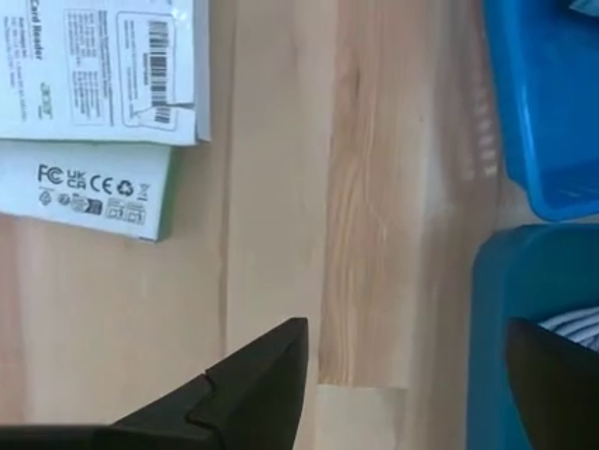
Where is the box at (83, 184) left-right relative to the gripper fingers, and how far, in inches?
Left: 5.0 inches

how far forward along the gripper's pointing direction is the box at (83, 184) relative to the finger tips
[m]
Approx. 0.091 meters

